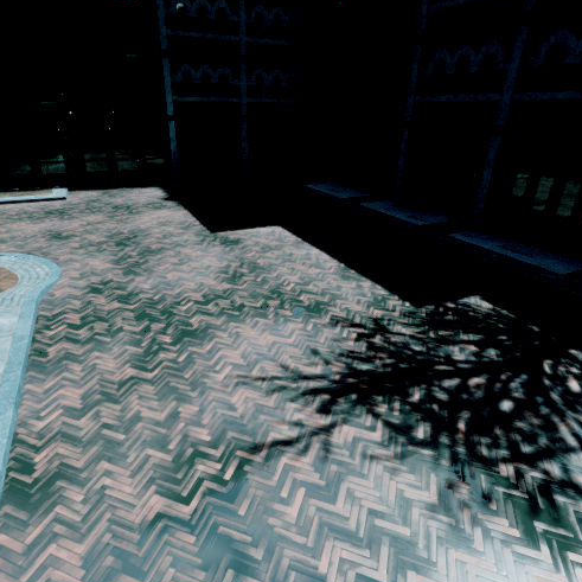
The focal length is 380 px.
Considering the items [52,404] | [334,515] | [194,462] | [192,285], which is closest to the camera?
[334,515]

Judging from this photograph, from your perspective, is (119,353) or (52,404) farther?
(119,353)

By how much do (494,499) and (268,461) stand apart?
2.56 m

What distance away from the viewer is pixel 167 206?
53.1ft

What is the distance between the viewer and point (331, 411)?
541 cm

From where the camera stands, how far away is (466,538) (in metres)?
3.89

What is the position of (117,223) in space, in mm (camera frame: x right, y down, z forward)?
(-6405, -2484, 13700)

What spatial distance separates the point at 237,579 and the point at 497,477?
315cm

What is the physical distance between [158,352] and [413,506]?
178 inches

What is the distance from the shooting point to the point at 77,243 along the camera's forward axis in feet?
37.9

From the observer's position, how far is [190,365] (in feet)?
20.4

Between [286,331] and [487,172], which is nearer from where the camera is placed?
[286,331]

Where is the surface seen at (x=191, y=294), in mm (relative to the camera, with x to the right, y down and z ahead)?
(-2308, 84, 8616)

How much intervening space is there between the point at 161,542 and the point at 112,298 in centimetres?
587

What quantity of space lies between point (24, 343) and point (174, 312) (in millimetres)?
2670

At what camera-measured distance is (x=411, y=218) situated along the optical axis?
14.8m

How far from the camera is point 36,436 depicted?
4.76 m

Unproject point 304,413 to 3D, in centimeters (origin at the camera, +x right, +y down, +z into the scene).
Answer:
(17, 173, 537)

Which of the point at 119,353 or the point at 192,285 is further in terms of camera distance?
the point at 192,285

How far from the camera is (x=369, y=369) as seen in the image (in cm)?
635

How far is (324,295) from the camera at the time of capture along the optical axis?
879cm

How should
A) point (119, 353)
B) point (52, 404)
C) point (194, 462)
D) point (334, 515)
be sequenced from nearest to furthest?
point (334, 515) < point (194, 462) < point (52, 404) < point (119, 353)

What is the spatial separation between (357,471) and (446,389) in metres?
2.23
